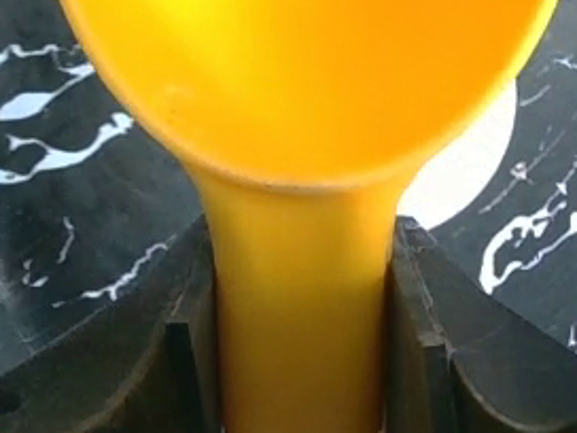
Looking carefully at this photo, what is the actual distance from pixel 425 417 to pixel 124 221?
19.4 cm

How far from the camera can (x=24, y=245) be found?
0.880 feet

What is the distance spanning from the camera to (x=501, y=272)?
12.56 inches

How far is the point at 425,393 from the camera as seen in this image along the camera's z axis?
0.090m

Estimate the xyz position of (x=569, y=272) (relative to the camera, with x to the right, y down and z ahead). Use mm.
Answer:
(100, 20, 328)

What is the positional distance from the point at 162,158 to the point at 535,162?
12.6cm

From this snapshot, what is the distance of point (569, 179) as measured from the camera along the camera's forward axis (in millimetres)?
315

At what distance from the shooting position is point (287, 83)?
4.19 inches

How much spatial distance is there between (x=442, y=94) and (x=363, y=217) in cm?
1.7

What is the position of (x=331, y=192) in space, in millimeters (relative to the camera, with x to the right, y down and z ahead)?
(5, -3, 105)

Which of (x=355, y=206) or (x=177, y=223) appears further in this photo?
(x=177, y=223)

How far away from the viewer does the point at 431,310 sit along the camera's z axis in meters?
0.101

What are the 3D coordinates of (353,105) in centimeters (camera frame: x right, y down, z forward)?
(0.7, -1.3, 10.5)

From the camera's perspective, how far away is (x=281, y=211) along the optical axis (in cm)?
10.7

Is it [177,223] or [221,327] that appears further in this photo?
[177,223]

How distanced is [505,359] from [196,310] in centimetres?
3.7

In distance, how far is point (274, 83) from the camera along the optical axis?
4.18 inches

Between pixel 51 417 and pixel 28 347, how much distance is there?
21.8cm

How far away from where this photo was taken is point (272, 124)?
0.342ft

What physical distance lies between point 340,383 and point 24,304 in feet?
0.576
